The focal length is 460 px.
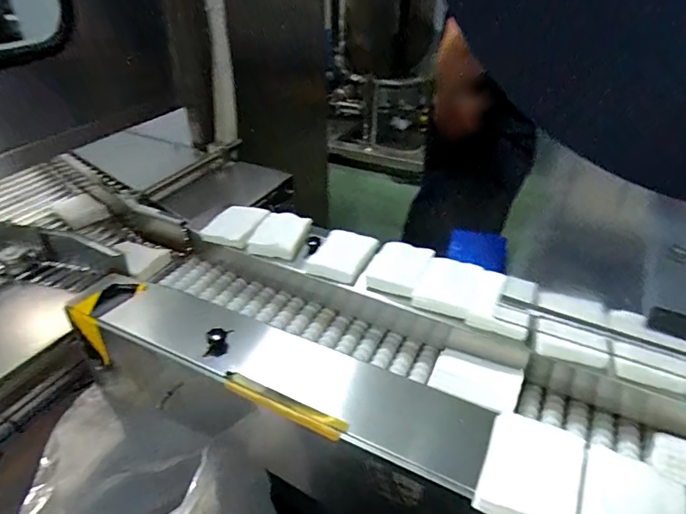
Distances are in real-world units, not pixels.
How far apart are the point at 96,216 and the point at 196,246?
0.809 ft

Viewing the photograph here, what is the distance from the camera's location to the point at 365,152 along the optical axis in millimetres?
2808

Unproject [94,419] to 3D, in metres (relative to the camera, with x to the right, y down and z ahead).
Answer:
(-0.438, 0.286, 0.813)

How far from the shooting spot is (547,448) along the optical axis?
425mm

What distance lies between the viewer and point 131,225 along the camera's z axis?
858 millimetres

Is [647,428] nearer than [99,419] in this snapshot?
Yes

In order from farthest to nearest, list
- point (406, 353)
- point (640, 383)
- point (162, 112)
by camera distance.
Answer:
point (162, 112) → point (406, 353) → point (640, 383)

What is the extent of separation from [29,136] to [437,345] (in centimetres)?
85.9

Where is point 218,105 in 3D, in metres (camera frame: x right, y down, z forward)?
(-0.282, -0.342, 1.044)

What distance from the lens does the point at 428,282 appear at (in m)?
0.620

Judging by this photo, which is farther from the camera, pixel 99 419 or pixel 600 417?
pixel 99 419

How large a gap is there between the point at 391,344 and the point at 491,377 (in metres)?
0.140

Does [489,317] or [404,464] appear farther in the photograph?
[489,317]

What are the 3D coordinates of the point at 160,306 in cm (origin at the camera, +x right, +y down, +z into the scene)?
(-23.6, 6.4, 59.9)

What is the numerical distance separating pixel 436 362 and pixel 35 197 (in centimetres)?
90.0

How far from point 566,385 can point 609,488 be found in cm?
20.9

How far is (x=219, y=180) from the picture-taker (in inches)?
42.00

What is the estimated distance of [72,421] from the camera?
76.9 centimetres

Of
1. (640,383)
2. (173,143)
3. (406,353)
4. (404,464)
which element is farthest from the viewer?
(173,143)

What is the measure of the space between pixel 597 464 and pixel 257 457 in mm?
458

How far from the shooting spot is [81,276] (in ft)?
2.503

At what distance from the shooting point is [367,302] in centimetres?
67.9

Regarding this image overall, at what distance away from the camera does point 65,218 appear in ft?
2.824
